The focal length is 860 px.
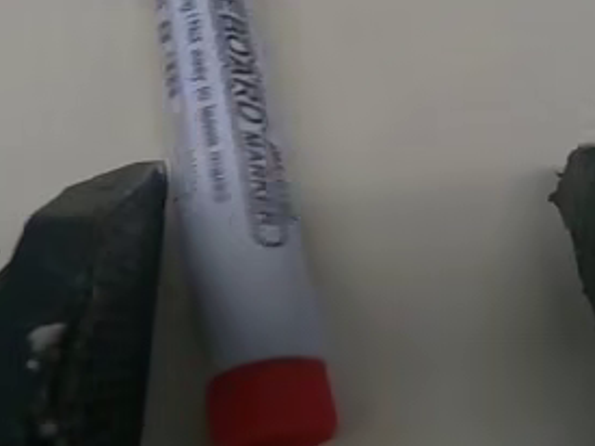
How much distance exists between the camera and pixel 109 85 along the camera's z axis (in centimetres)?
11.6

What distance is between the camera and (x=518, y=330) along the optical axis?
0.10m

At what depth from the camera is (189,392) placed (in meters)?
0.10

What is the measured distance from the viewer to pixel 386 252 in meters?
0.11

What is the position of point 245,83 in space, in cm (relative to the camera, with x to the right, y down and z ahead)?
(-0.6, -1.7, 10.4)

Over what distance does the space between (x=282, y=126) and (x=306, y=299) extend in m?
0.03

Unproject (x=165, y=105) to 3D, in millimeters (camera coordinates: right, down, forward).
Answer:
(-18, -16, 115)

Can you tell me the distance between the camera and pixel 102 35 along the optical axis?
119 millimetres

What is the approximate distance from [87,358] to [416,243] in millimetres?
50

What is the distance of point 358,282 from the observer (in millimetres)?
106

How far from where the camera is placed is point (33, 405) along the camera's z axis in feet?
0.21

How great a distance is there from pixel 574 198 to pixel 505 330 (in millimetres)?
18

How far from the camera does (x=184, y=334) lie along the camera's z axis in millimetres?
103

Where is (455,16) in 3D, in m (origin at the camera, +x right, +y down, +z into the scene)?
(0.023, -0.031, 0.125)

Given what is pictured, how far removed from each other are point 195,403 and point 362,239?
28 millimetres

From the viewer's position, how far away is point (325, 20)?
0.12 metres
